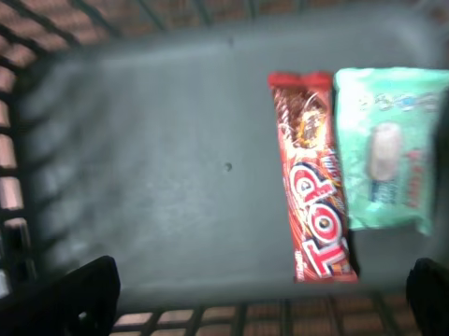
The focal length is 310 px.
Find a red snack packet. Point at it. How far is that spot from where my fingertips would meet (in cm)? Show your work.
Where the fingertips would meet: at (257, 276), depth ≈ 9.5 cm
Red snack packet: at (301, 92), depth ≈ 23.8 cm
Ahead = object depth − fingertip depth = 23.8 − 9.5 = 14.3 cm
Right of the fingertips ≈ 3.3 cm
Down from the fingertips ≈ -9.3 cm
Straight-line distance = √(ahead² + right² + down²) = √(14.3² + 3.3² + (-9.3)²) = 17.4 cm
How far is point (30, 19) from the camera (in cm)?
20.3
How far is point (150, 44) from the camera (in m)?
0.251
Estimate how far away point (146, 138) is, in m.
0.261
